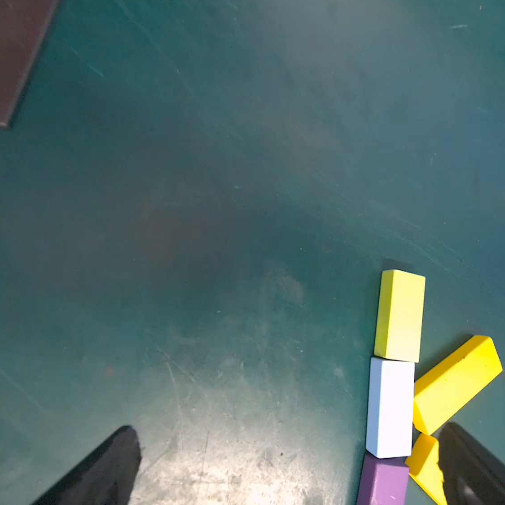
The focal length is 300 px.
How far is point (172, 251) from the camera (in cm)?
17.7
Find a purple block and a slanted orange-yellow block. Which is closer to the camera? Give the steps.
Purple block: at (381, 483), depth ~ 19.7 cm
Slanted orange-yellow block: at (453, 382), depth ~ 22.7 cm
Depths: 19.7 < 22.7
Closer: purple block
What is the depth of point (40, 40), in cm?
16.3
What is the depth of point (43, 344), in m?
0.153
